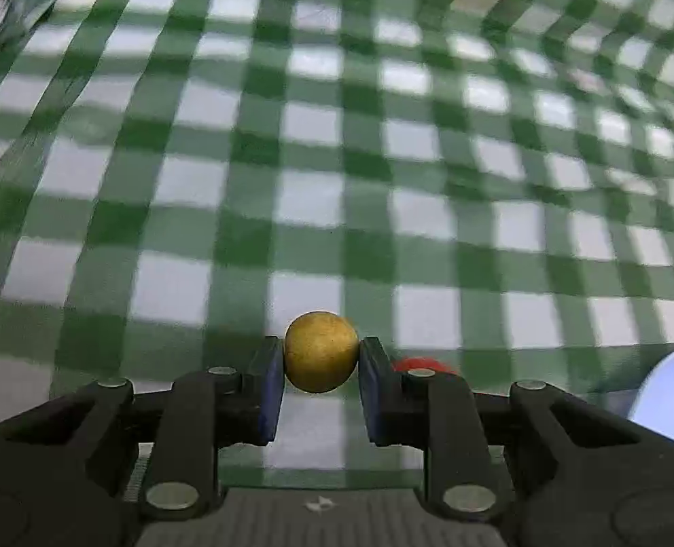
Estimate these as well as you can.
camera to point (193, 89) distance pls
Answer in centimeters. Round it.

28

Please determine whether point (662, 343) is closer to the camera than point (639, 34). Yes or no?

yes

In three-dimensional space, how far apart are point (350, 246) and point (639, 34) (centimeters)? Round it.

37

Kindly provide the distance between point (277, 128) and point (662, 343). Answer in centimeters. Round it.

28

